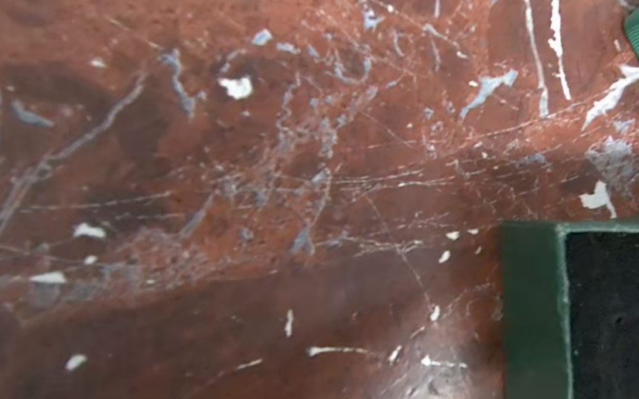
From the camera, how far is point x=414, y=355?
I'd estimate 14.0 centimeters.
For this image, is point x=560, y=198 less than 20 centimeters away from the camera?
Yes.
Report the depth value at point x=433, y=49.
Around 14.1 centimeters.
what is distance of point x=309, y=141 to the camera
Roughly 13.7 centimeters from the viewpoint.
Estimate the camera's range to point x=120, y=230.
I'd say 13.2 centimeters.
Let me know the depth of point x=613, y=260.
Around 13.0 centimeters.
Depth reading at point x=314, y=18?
The camera is 13.7 centimeters from point x=314, y=18.
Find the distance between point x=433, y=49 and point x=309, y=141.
roughly 4.1 centimeters
